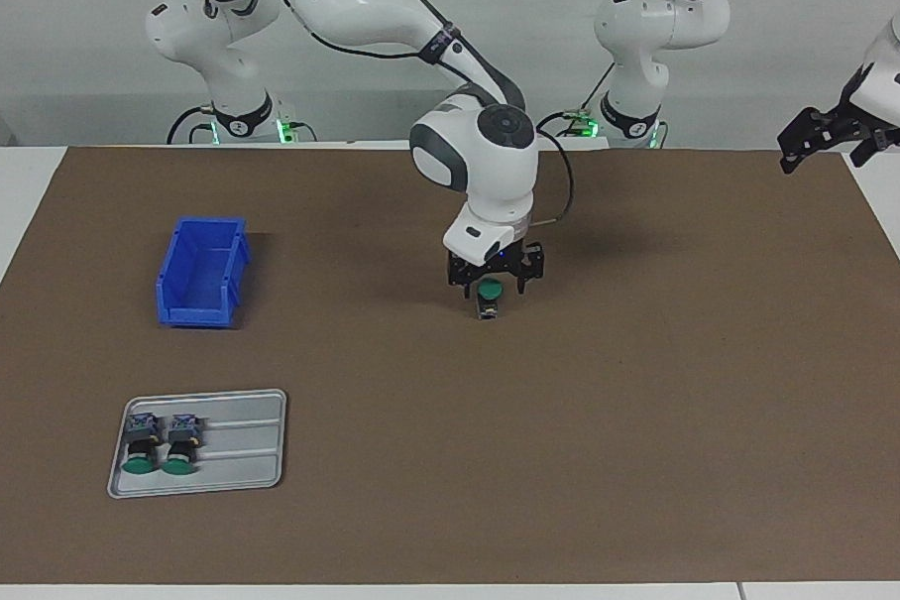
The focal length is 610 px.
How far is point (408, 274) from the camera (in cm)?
106.2
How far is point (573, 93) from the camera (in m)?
1.933
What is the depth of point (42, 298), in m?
1.019
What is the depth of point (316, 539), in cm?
81.1
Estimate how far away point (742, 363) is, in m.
0.968
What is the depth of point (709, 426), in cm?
90.5
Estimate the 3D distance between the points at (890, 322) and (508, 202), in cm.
74.1
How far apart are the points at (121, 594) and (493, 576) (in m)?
0.471
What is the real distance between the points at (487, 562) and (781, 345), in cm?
59.2
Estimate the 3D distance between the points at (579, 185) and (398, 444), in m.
0.617
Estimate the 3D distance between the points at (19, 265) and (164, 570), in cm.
60.6
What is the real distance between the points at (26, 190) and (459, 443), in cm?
93.8
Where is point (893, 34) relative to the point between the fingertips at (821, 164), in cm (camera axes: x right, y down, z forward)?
-5.3, -9.2, -19.3
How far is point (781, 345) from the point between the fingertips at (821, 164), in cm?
34.2
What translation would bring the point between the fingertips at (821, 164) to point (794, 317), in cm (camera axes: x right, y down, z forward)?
10.9, 21.6, 24.3
